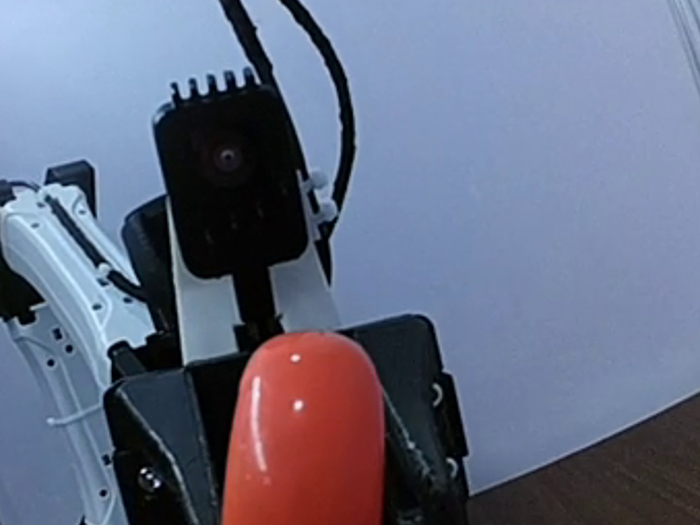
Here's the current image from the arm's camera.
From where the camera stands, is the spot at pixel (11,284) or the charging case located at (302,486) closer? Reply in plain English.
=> The charging case located at (302,486), by the look of it.
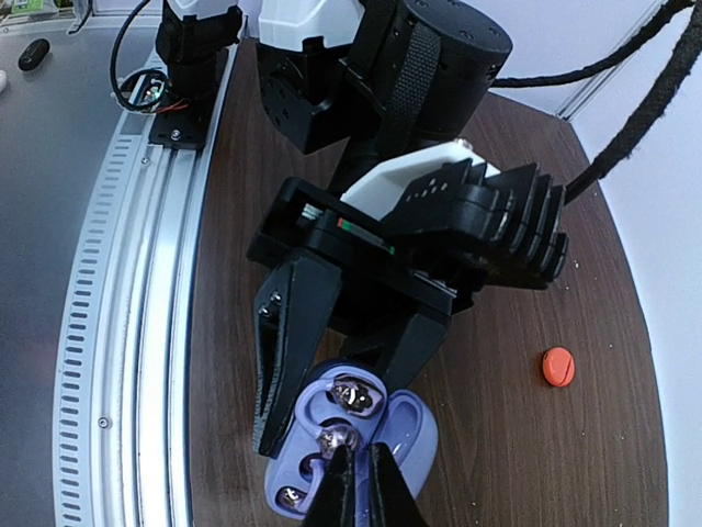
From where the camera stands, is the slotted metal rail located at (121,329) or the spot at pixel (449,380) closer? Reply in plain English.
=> The slotted metal rail located at (121,329), by the look of it.
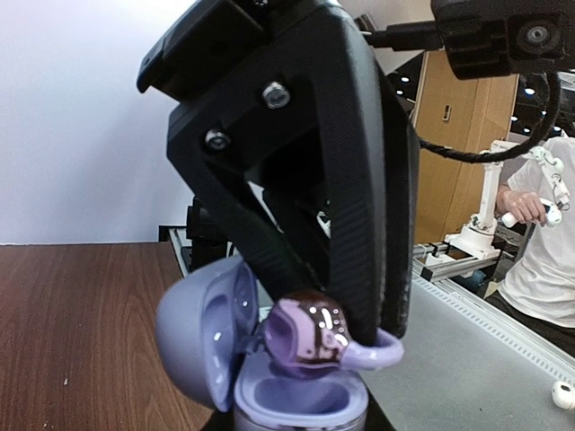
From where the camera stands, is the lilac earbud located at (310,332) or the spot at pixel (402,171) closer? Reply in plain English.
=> The lilac earbud located at (310,332), by the look of it.
